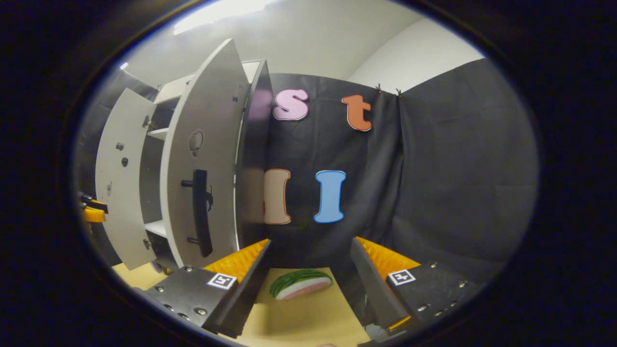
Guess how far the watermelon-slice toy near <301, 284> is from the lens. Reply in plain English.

Roughly 0.473 meters.

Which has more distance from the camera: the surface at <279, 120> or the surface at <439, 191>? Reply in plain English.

The surface at <279, 120> is the farther one.

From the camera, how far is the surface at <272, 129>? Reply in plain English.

Somewhere near 0.747 meters.

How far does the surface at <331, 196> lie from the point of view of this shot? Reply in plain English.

Maybe 0.779 meters.

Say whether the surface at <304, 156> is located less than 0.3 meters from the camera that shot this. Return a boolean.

False

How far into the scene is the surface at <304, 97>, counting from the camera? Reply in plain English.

The camera is 0.768 meters from the surface at <304, 97>.

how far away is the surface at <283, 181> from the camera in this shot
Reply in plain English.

Looks like 0.753 meters.

